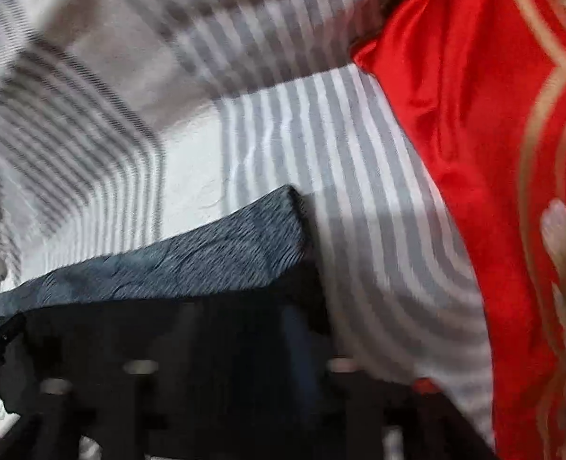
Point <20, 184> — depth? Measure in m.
0.204 meters.

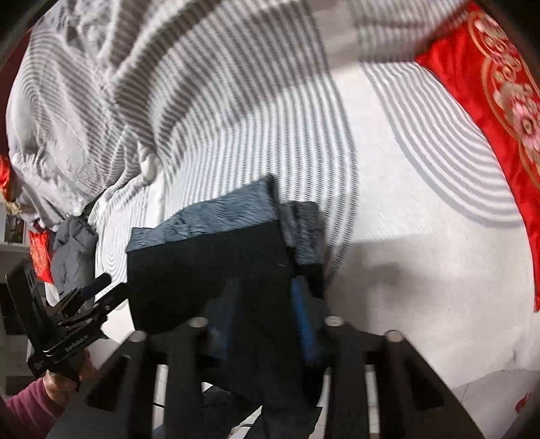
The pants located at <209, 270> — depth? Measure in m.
0.174 meters.

